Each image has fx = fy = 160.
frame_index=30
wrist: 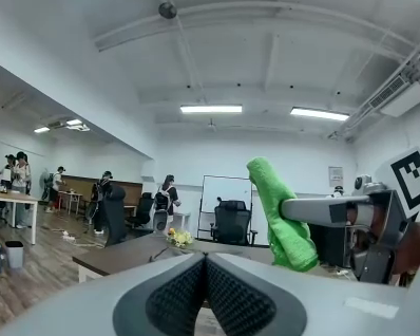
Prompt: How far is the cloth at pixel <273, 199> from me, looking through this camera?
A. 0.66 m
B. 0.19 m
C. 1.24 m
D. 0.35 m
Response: B

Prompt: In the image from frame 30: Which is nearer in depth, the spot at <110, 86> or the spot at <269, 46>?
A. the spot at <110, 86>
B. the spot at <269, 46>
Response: B

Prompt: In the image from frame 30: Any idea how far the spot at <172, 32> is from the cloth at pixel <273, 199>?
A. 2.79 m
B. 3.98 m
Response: A

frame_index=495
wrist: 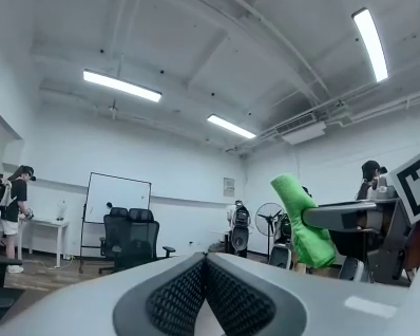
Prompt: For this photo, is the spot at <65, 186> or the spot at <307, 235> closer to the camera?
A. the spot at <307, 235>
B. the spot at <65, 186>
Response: A

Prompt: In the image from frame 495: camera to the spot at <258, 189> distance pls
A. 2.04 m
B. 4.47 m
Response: B

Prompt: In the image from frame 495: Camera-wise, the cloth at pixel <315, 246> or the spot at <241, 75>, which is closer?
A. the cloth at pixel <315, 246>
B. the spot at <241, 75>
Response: A

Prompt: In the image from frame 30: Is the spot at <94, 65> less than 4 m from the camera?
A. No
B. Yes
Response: B

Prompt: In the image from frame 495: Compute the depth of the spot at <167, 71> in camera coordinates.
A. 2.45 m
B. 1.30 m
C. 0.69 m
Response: A

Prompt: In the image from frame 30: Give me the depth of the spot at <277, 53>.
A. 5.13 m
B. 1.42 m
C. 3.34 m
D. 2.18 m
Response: D

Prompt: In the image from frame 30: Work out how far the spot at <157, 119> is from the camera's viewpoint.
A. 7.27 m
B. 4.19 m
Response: B

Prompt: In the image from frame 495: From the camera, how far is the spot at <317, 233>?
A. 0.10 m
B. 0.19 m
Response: B

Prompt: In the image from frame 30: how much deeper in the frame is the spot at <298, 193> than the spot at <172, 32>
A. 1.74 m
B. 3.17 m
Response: A

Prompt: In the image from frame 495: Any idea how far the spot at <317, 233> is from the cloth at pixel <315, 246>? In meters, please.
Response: 0.02 m

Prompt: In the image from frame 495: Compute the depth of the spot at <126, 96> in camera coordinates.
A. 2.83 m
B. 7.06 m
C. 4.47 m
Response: A

